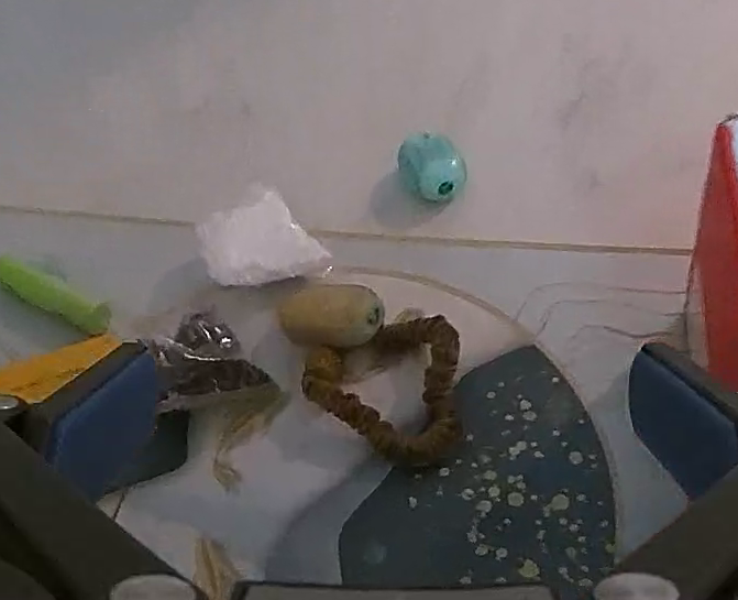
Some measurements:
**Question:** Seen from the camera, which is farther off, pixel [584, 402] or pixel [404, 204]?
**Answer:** pixel [404, 204]

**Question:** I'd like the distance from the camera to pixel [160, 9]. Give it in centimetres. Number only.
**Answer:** 55.8

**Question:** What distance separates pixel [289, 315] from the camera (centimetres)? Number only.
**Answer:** 35.6

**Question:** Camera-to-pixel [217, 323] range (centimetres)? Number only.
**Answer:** 35.5

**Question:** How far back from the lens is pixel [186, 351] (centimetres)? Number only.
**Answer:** 33.2

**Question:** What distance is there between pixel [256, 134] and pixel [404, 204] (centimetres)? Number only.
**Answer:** 10.4

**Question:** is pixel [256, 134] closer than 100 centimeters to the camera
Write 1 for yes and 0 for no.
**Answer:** 1

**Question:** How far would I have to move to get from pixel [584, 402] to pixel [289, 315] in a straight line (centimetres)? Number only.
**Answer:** 12.9

